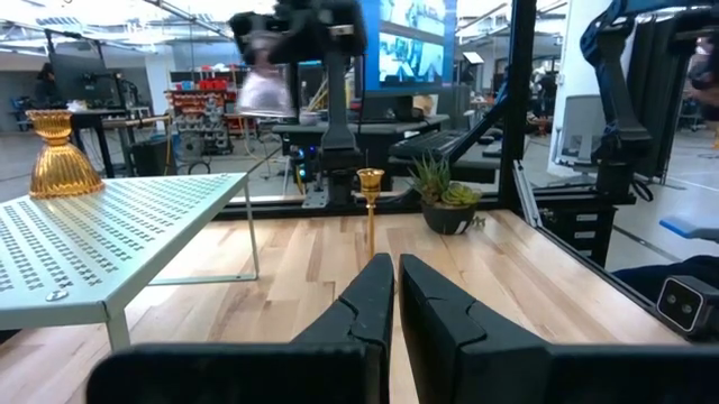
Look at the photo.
In an upside-down mirrored copy of this picture, flipped only top to bottom, which half holds the part of the amber ribbed holder at (65, 177): left or right?
A. left
B. right
-> A. left
Would cropping away the right half of this picture keep the part of the amber ribbed holder at (65, 177) in view?
A. no
B. yes
-> B. yes
